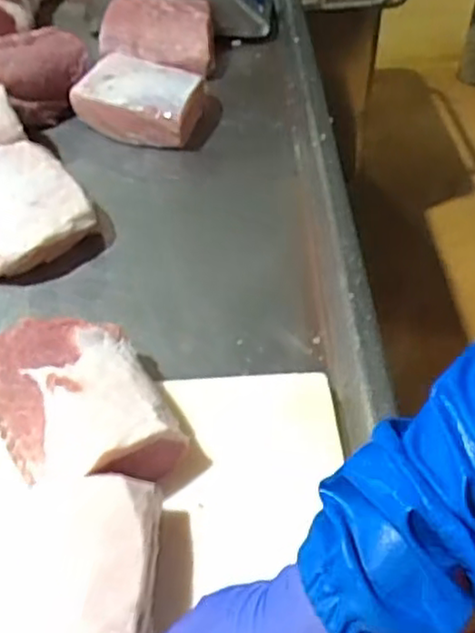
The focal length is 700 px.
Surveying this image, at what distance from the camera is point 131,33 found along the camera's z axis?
967mm

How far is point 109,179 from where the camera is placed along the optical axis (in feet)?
2.72

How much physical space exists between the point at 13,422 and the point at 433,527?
338 millimetres

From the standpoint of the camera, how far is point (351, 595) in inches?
12.91

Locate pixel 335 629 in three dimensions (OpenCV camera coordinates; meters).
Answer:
(0.046, 0.146, 0.329)

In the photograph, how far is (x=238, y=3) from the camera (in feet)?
3.35

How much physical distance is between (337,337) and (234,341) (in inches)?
3.77

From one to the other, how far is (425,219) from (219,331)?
4.686 ft

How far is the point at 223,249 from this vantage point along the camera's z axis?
0.74 meters

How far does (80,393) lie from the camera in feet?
1.68

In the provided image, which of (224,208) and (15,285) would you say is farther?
(224,208)

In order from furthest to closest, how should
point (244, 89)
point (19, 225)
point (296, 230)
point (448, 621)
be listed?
point (244, 89) > point (296, 230) > point (19, 225) > point (448, 621)

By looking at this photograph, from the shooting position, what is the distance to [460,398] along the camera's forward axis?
335 millimetres

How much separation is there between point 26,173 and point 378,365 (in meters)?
0.41

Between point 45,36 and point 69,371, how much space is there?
544 millimetres

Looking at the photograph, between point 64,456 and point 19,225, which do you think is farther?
point 19,225

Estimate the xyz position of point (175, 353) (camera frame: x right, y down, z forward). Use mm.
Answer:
(-57, 34, 644)

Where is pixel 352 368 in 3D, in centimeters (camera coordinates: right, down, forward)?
(10.2, 4.6, 61.9)

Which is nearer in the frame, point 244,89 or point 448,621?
point 448,621

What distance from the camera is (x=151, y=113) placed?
0.84 metres

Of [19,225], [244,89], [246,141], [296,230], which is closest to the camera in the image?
[19,225]

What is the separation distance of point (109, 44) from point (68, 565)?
29.75 inches

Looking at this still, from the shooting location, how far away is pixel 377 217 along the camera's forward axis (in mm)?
1852
